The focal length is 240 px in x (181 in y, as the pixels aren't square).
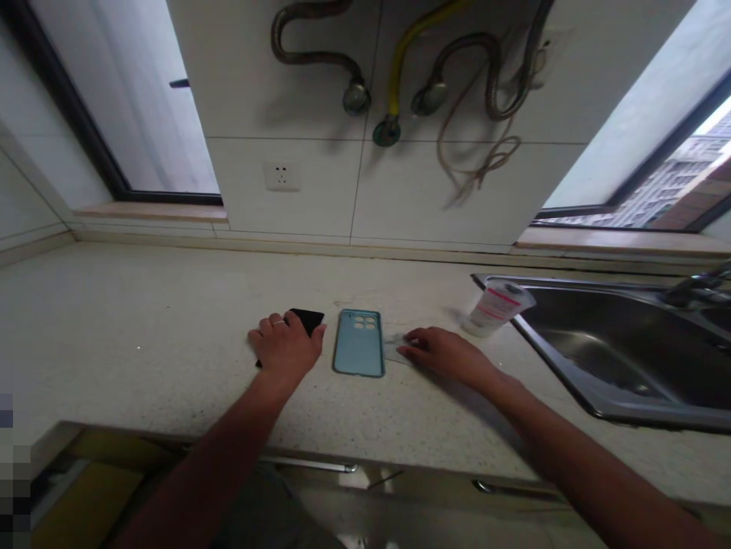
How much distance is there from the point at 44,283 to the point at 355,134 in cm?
89.6

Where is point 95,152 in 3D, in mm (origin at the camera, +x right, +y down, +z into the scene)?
(-860, -522, 609)

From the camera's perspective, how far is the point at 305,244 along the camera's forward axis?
2.320 ft

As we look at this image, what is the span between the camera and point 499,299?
0.431m

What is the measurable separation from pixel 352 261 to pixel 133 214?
708 millimetres

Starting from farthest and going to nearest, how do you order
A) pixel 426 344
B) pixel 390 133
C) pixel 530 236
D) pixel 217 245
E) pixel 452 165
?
1. pixel 530 236
2. pixel 217 245
3. pixel 452 165
4. pixel 390 133
5. pixel 426 344

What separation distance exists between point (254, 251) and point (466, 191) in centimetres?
62.1

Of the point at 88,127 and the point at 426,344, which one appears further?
the point at 88,127

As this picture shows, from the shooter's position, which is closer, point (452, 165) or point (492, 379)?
point (492, 379)

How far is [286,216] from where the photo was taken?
0.638m

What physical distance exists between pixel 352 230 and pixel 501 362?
50.7cm

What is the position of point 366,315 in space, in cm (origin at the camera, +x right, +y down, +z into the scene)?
(-0.4, 10.9, 48.1)

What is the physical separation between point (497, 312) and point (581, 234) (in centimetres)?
58.5

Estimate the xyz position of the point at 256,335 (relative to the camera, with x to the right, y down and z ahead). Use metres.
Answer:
(-0.173, 0.127, 0.347)

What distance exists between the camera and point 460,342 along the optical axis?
1.202ft

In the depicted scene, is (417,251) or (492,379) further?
(417,251)

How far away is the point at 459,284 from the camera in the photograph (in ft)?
2.151

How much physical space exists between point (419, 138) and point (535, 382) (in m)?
0.628

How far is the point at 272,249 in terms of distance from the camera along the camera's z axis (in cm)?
71.0

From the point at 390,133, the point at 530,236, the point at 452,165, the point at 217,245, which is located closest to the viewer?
the point at 390,133

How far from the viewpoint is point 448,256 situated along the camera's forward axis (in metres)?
0.761

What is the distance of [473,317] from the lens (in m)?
0.468

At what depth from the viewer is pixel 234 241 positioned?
0.684 metres
